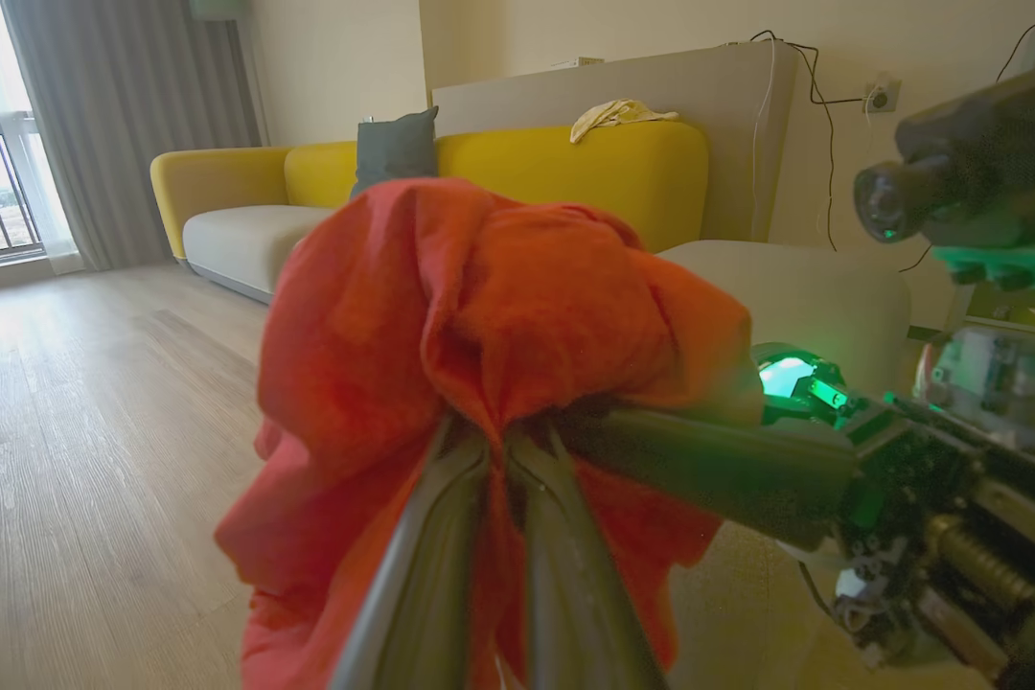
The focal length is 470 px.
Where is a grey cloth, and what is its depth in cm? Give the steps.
Location: (132, 68)
Edges: (43, 140), (247, 86)
Apparent size = √((247 - 43)² + (140 - 86)²) = 211 px
Actual size ≈ 117.8 cm
Distance = focal length · actual size / apparent size = 470 · 117.8 / 211 = 262.4 cm
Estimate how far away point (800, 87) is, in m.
1.394
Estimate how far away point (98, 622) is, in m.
0.644
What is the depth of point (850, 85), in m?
1.327
